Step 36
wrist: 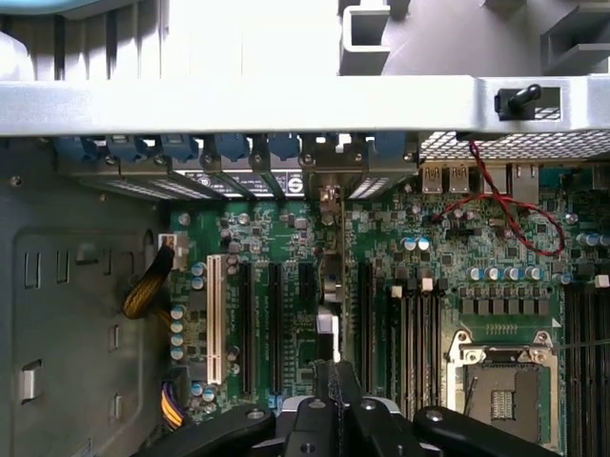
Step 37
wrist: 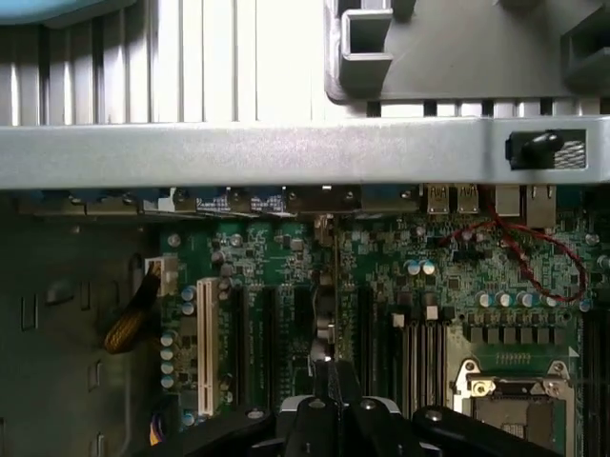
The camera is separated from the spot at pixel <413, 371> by 24.0cm.
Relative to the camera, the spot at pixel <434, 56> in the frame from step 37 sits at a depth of 25.7cm.
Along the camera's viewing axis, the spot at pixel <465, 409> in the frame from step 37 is 24.2cm out.
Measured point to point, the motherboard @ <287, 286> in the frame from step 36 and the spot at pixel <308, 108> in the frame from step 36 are 17.0cm apart.
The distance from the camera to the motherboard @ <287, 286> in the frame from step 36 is 26.4cm.
